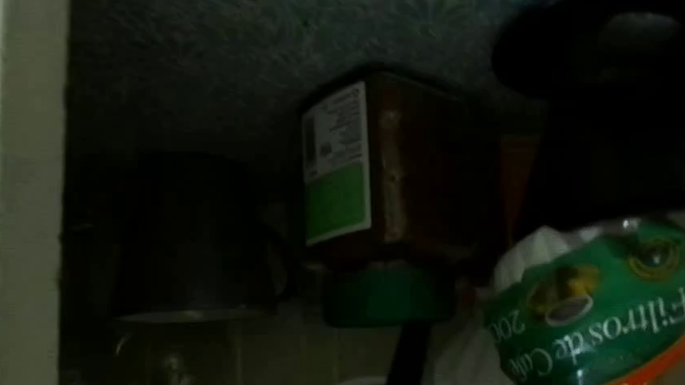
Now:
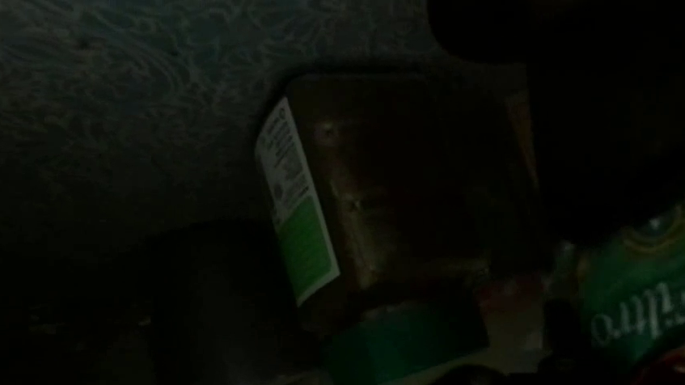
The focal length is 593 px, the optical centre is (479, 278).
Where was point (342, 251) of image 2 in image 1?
[378, 210]
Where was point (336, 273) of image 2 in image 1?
[366, 226]
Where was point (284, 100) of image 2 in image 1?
[360, 84]
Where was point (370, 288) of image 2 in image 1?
[389, 244]
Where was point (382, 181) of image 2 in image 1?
[420, 169]
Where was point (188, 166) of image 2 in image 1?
[239, 104]
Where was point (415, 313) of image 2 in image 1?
[414, 274]
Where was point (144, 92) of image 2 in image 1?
[260, 41]
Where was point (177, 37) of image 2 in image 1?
[316, 15]
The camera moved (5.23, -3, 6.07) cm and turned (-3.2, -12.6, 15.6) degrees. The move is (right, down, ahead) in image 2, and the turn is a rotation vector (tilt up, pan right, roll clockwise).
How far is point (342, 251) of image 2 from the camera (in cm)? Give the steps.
In image 1: (378, 210)
Lens distortion: small
With the camera's turn undone = (378, 210) rotated by (3.2, 12.6, -15.6) degrees = (489, 190)
Parallax in x = 489 - 342 = 147 px
Pixels from centre = 489 - 479 = 10 px
Depth = (focal length * move right - pixels from centre * move ahead) / parallax = (593 * 5.23 - 10 * 6.07) / 147 = (3101.39 - 60.7) / 147 = 3040.69 / 147 = 20.7 cm
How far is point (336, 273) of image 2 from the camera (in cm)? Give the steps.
In image 1: (366, 226)
Lens distortion: small
With the camera's turn undone = (366, 226) rotated by (3.2, 12.6, -15.6) degrees = (482, 208)
Parallax in x = 482 - 336 = 146 px
Pixels from centre = 482 - 479 = 3 px
Depth = (focal length * move right - pixels from centre * move ahead) / parallax = (593 * 5.23 - 3 * 6.07) / 146 = (3101.39 - 18.21) / 146 = 3083.18 / 146 = 21.1 cm
